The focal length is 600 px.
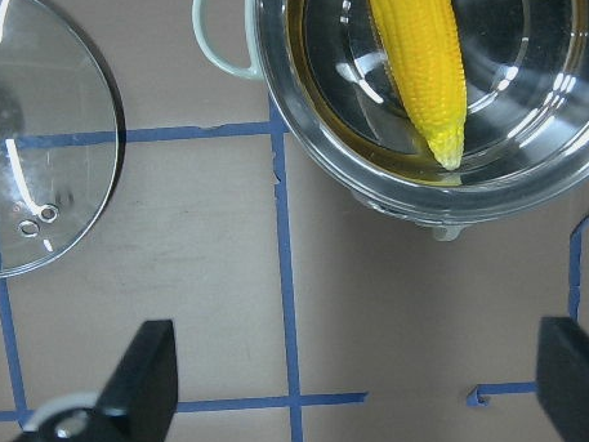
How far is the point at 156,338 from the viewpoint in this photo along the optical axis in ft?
0.438

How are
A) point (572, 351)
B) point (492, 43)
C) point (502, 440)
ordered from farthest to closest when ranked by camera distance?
point (502, 440) > point (492, 43) > point (572, 351)

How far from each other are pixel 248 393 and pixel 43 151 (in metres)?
0.263

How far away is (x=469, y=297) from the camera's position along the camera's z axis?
1.648ft

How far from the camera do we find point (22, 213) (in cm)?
49.5

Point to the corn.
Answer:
(413, 16)

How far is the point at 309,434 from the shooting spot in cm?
53.5

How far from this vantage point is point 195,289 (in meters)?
0.507

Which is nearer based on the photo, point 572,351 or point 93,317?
point 572,351

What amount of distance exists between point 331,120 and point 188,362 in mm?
258

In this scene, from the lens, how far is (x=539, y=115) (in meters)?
0.398

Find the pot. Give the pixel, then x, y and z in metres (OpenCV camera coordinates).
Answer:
(279, 16), at (-0.009, -0.115, 0.333)

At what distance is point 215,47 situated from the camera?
45.9cm

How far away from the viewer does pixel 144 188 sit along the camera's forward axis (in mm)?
488

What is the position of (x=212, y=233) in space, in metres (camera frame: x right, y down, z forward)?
(-0.067, 0.010, 0.495)

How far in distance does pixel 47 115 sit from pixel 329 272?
25.8 centimetres

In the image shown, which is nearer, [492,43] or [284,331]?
[492,43]

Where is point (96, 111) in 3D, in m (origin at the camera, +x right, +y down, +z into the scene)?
(-0.156, -0.086, 0.474)

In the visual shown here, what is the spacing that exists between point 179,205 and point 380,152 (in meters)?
0.175
